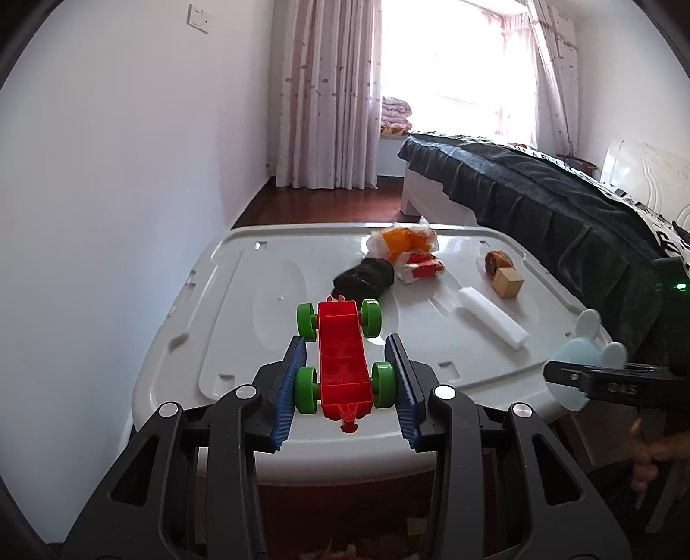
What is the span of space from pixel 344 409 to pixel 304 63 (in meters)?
2.12

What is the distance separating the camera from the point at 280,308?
0.32 meters

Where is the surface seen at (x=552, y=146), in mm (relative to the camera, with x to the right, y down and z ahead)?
(2184, -1422, 1922)

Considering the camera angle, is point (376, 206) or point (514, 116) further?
point (514, 116)

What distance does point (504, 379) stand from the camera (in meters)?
0.24

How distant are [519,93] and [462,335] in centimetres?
310.5

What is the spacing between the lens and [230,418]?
6.1 centimetres

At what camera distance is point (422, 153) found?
1135 millimetres

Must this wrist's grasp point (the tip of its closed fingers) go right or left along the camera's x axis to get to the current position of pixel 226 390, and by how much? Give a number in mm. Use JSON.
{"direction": "left", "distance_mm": 114}

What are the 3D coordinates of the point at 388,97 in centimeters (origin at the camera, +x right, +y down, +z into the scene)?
(34.1, -151.5, 181.7)

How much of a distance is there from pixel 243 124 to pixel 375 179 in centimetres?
118.5

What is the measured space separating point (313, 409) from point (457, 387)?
196 millimetres

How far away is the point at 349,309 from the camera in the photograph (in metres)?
0.12

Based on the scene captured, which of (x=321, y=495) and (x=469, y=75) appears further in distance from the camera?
(x=469, y=75)

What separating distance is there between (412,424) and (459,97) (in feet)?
9.54

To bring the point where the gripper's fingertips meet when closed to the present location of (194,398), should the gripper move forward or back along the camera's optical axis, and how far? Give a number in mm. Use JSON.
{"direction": "forward", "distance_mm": 73}

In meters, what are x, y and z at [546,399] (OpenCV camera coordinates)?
(0.210, 0.127, 0.201)

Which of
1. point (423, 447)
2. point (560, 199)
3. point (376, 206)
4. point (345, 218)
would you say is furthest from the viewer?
point (376, 206)

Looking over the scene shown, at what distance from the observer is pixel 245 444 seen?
0.05 metres

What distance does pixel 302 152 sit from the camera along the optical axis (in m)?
1.84

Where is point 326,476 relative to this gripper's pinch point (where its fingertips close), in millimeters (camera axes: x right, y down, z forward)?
(-16, 117, 32)

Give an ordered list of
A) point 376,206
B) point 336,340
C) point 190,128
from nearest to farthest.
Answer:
point 336,340 → point 190,128 → point 376,206

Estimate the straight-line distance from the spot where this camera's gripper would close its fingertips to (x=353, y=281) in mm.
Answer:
182

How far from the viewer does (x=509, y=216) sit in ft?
1.89

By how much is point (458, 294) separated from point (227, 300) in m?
0.32

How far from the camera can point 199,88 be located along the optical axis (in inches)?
24.76

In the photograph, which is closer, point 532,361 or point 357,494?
point 357,494
